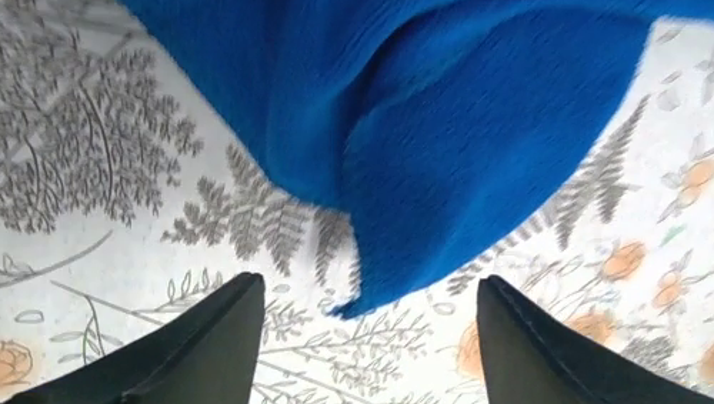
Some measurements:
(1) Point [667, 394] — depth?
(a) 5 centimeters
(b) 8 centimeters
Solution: b
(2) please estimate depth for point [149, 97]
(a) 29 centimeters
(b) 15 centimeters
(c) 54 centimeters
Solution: b
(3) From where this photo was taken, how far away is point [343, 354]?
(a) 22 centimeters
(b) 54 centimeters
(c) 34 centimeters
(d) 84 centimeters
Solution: a
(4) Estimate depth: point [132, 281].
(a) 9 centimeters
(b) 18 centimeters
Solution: b
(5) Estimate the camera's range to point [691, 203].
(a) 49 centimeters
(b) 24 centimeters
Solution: b
